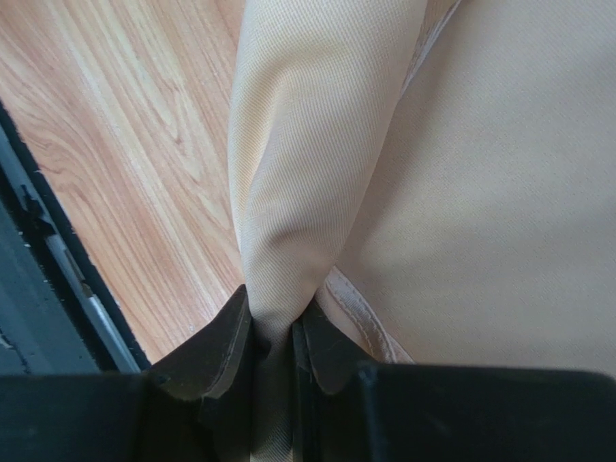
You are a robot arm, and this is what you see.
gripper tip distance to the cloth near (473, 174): 73 millimeters
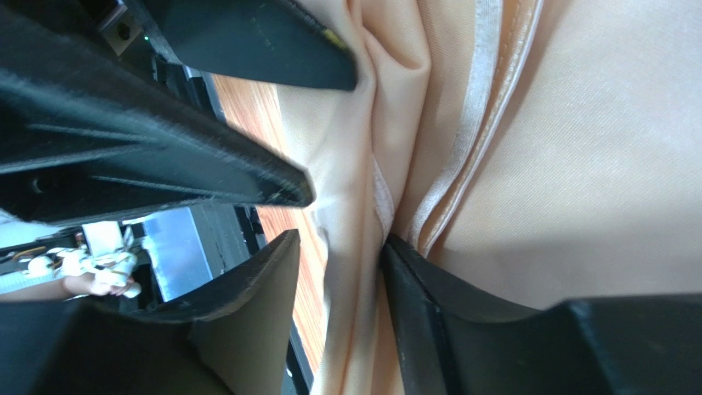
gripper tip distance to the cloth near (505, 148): 73 millimeters
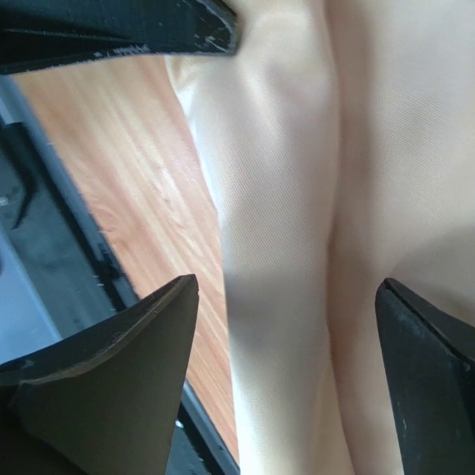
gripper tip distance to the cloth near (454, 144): 71 millimeters
